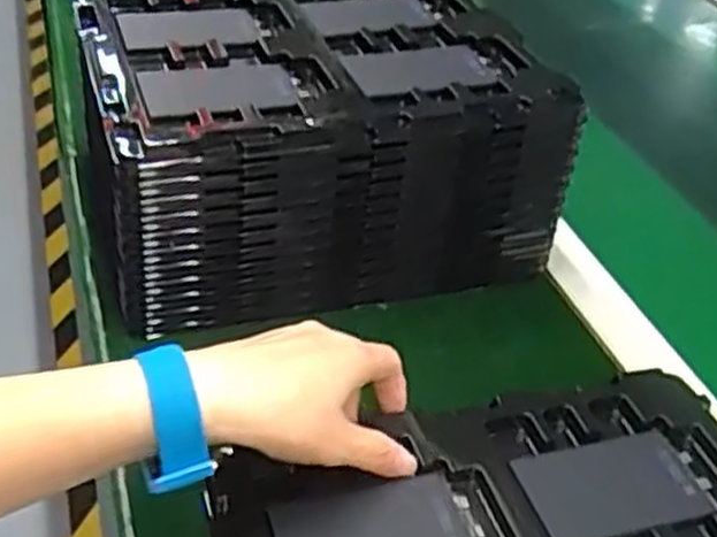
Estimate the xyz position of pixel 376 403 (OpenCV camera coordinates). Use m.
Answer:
(0.009, 0.068, 0.457)

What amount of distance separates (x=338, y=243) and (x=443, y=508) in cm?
15.5

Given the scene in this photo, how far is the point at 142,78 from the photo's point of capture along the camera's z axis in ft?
1.551

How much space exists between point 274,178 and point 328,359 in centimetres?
11.0

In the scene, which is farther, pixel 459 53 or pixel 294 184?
pixel 459 53

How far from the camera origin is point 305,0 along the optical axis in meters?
0.578

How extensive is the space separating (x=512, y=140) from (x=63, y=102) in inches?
13.79

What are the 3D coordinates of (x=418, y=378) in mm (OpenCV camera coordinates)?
(32, 60, 493)

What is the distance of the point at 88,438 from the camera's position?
13.88 inches

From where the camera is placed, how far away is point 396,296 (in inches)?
21.02

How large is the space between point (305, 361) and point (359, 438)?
0.044 metres

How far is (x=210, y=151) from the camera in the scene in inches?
17.12

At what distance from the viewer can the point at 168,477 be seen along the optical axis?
354 mm

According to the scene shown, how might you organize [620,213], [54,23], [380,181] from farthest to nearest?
1. [54,23]
2. [620,213]
3. [380,181]

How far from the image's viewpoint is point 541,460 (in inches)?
17.61

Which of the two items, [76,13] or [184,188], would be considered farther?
[76,13]

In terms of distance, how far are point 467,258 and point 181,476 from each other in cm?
24.0

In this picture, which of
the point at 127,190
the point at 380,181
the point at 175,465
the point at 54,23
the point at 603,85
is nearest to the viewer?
the point at 175,465

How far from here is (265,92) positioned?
48.1 centimetres

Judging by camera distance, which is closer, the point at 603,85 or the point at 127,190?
the point at 127,190

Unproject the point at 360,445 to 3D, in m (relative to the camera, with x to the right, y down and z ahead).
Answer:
(0.001, 0.077, 0.397)

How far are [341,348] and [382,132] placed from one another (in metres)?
0.125

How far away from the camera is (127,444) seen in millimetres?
358
